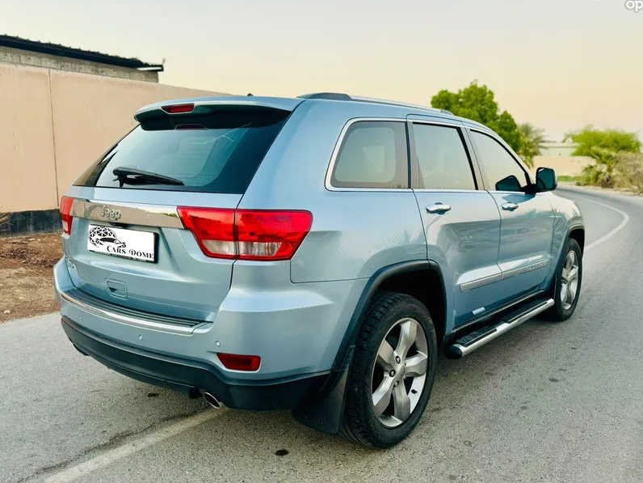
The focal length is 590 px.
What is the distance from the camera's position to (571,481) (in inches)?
111

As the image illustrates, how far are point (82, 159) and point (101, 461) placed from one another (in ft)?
28.2

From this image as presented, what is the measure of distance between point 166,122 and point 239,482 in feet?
6.34

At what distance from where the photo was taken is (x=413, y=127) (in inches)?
142

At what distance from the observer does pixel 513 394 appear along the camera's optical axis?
3.90 meters

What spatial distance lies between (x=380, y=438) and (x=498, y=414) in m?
0.97

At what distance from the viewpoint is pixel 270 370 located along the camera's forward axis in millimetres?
2581

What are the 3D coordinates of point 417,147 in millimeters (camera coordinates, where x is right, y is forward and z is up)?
(583, 3567, 570)

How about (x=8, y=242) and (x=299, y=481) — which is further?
(x=8, y=242)

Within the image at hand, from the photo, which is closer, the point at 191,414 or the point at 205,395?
the point at 205,395

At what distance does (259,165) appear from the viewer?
2.67 meters

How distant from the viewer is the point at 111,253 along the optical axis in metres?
3.05

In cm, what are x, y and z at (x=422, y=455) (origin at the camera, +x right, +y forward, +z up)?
(53, 309, -113)

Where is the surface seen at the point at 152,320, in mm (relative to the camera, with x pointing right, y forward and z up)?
(-797, 2791, -373)

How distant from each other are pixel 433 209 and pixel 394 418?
3.91 ft

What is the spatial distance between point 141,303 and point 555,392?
2756 mm

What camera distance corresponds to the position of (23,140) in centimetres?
969

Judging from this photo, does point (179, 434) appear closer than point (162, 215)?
No

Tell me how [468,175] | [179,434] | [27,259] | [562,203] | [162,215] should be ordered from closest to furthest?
[162,215], [179,434], [468,175], [562,203], [27,259]

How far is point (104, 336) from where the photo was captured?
3021 mm

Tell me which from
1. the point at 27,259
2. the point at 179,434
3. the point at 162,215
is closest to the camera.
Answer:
the point at 162,215

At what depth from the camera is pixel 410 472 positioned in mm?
2925

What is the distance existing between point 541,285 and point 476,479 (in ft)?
8.76
